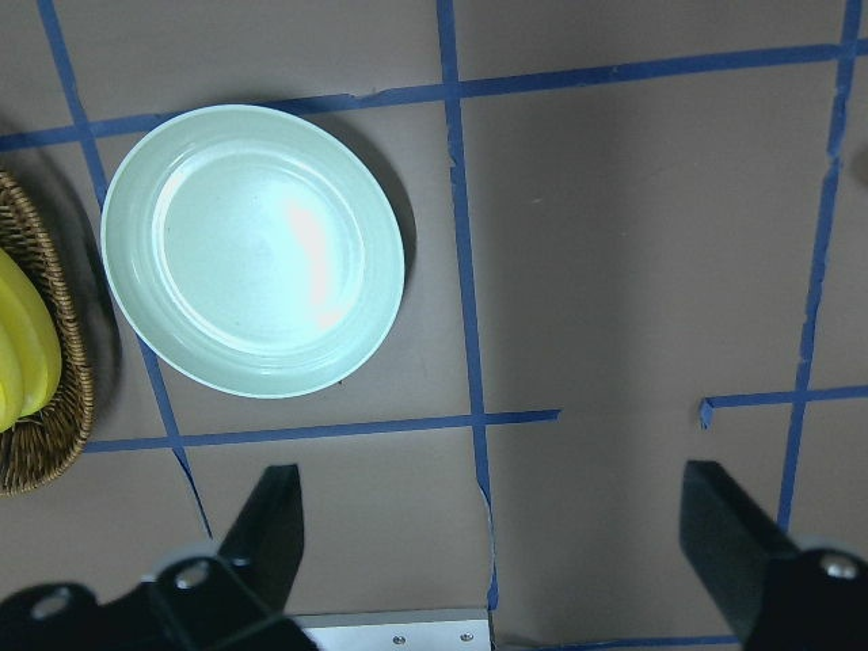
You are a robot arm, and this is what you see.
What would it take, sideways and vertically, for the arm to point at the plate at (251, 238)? Left: 146 millimetres; up: 40 millimetres
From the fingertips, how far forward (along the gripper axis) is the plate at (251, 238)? 274 millimetres
